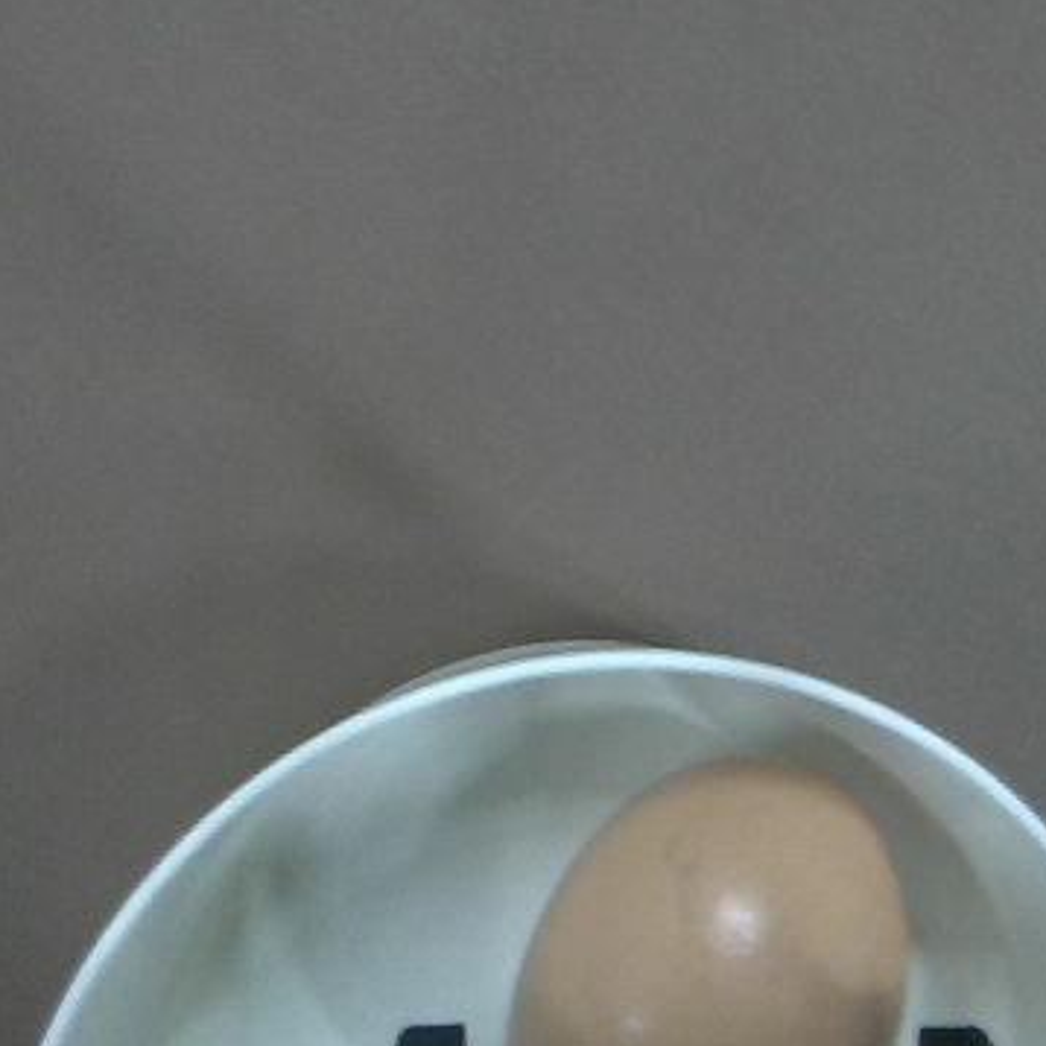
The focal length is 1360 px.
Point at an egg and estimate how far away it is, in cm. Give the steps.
Location: (720, 907)
Edge pixels: (550, 907), (904, 907)
Span in pixels = 904 - 550 = 354 px
True span ≈ 4.0 cm
Depth = focal length × true span / span in pixels = 1360 × 4.0 / 354 = 15.4 cm
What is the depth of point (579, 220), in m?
0.175
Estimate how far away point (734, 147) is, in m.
0.177
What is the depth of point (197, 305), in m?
0.170
